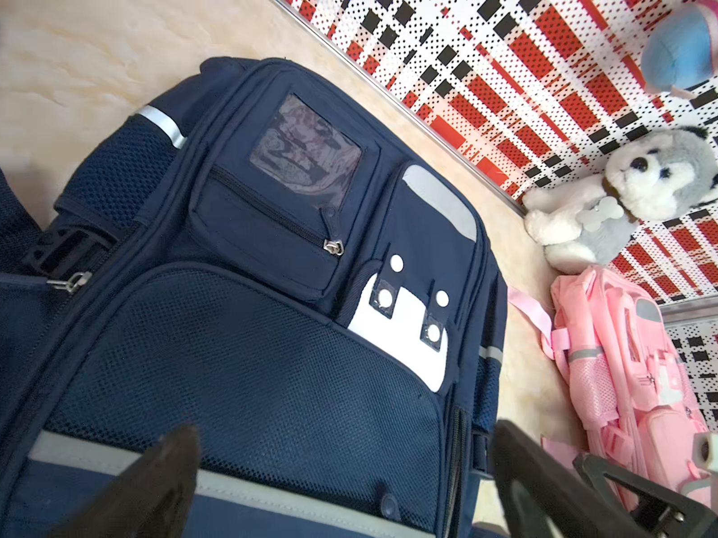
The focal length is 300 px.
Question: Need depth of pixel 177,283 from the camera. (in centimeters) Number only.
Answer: 17.4

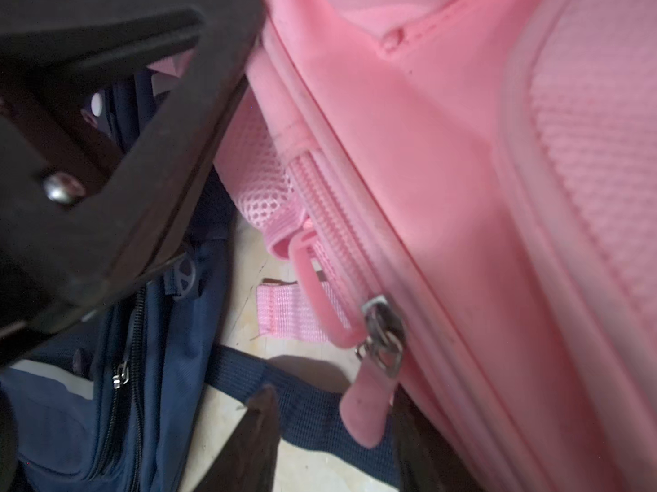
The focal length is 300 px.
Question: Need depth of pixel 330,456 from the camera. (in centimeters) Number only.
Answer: 14.2

